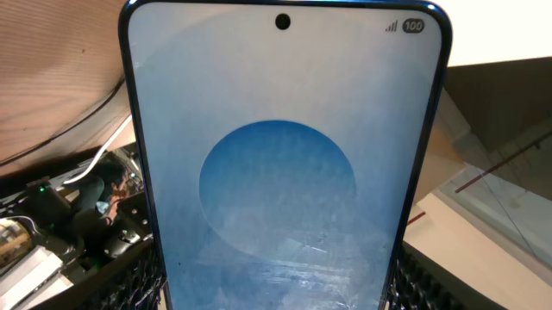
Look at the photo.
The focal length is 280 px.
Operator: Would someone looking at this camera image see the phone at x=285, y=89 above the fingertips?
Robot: yes
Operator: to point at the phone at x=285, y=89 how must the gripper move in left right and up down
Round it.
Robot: 0 centimeters right, then 6 centimeters up
